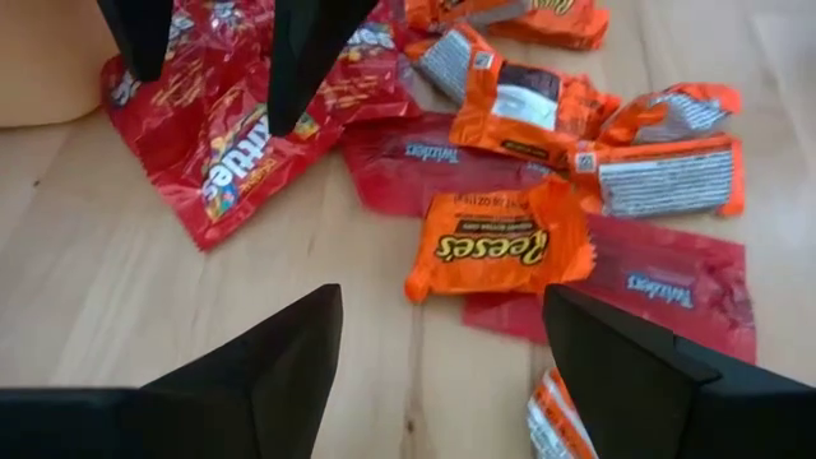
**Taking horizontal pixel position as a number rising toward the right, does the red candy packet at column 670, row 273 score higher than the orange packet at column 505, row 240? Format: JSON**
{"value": "yes"}

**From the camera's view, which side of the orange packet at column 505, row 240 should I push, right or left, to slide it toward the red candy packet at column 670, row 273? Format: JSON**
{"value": "left"}

